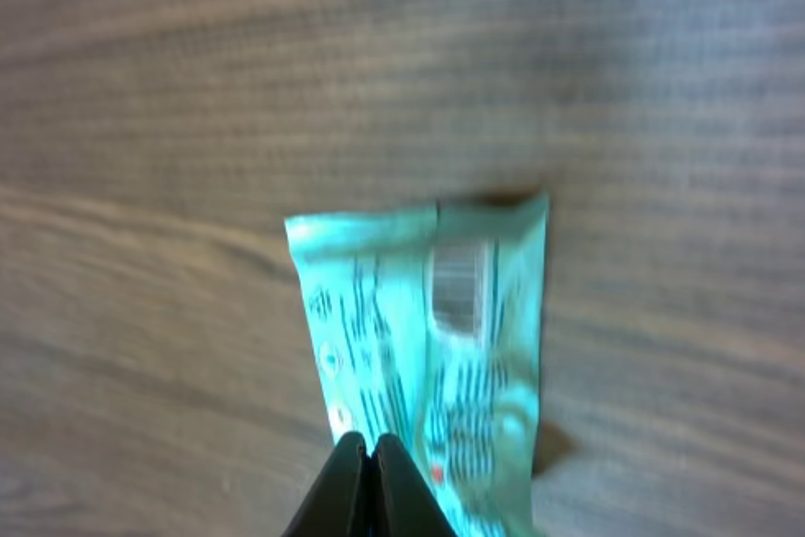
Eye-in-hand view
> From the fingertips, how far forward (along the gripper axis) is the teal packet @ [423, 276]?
3.1 inches
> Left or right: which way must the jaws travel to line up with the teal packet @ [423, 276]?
right
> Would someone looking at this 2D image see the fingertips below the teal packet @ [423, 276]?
yes
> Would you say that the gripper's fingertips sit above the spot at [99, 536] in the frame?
yes
